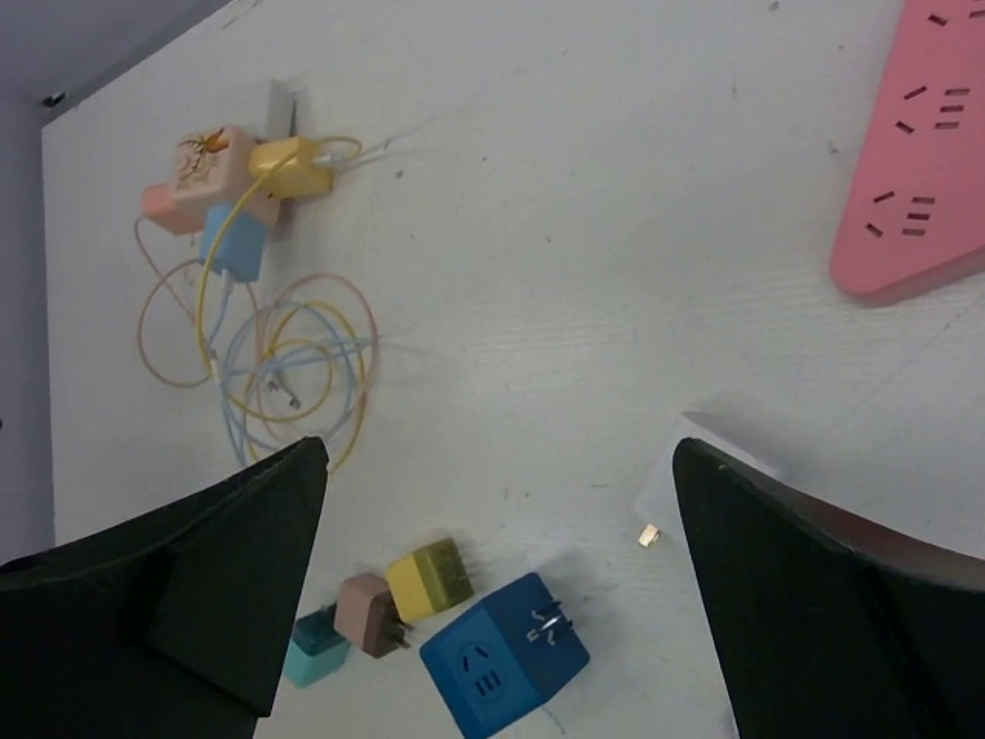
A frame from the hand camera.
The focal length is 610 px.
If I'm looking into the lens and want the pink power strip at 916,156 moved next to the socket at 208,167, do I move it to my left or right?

right

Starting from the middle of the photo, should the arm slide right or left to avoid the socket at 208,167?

right

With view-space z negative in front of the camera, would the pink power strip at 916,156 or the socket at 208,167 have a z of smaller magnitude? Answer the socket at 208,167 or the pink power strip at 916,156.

the pink power strip

